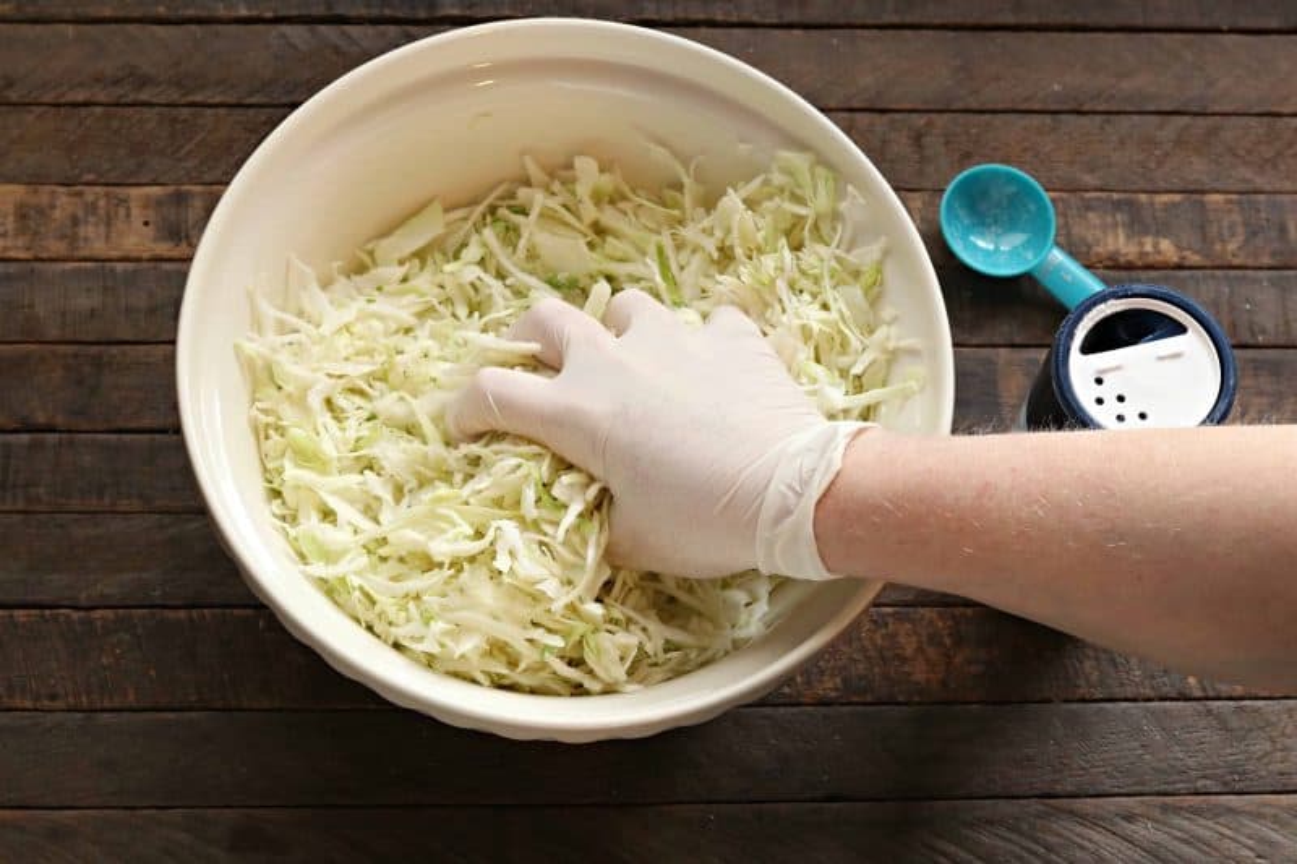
The width across the bowl rim works out to 10.8 in.
For the latex glove seen at [672, 433], the width is 4.1 in.
In reality, the perforated shaker lid is 3.0 in wide.
The real width of the teal measuring spoon is roughly 1.9 in.
The large white mixing bowl seen at [462, 156] is approximately 11.8 in in width.
The latex glove seen at [672, 433] is at a depth of 28.1 in.
